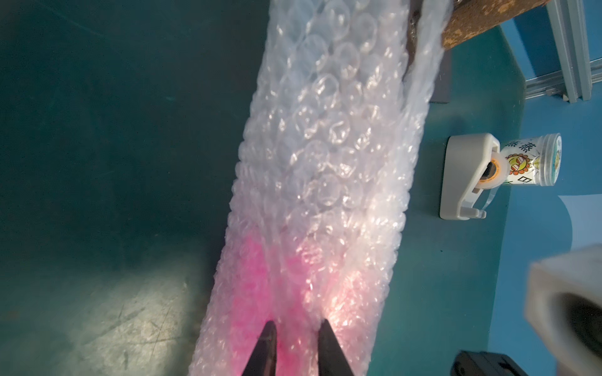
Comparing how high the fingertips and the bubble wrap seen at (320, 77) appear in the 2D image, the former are lower.
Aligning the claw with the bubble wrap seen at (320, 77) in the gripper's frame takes 1cm to the right and 9cm up.
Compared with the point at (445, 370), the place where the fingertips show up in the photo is higher.
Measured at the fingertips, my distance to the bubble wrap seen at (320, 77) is 9cm.
